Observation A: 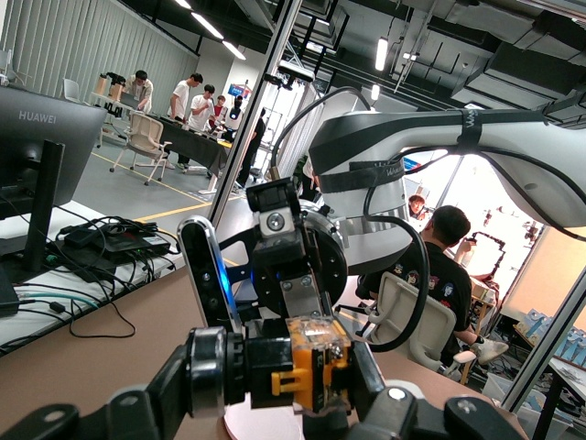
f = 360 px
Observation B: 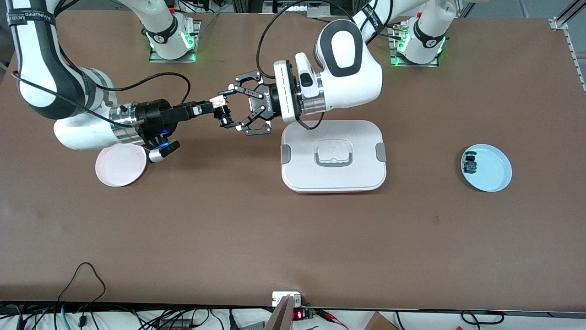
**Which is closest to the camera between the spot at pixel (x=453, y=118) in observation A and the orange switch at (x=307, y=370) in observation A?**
orange switch at (x=307, y=370) in observation A

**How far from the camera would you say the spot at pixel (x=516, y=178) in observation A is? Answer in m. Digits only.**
0.385

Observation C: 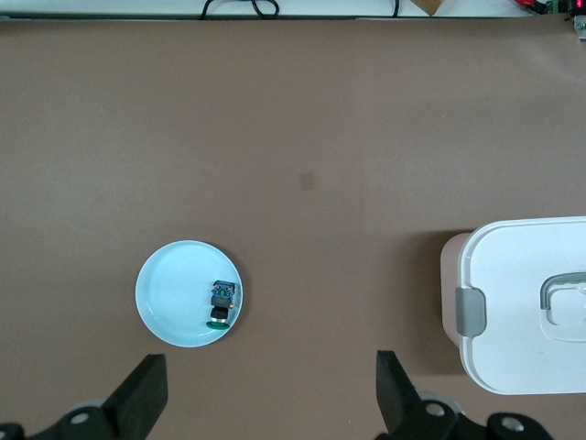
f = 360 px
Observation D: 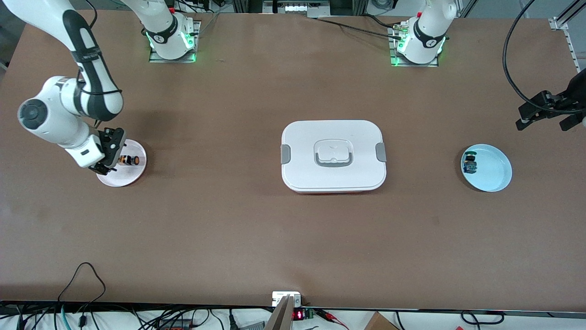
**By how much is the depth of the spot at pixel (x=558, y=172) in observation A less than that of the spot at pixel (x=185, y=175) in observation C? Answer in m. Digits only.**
0.268

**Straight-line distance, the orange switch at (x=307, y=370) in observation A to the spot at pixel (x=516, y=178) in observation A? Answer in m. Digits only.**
0.360

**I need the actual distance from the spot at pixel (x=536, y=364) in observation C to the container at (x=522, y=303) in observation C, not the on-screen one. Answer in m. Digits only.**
0.085

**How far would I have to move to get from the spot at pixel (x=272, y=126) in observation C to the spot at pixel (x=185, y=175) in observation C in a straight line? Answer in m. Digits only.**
0.173

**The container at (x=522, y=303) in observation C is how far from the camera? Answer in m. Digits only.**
0.467

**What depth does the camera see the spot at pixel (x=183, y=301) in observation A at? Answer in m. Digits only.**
1.030

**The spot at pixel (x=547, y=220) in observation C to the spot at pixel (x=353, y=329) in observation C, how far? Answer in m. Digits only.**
0.340

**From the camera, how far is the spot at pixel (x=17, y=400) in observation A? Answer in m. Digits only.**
0.562

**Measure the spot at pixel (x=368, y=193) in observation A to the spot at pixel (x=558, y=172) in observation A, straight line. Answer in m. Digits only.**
0.188

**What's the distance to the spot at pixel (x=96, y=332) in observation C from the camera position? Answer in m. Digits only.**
0.626

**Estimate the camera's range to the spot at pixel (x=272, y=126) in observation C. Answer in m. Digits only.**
0.618

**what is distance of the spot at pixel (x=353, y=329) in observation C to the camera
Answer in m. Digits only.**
0.625

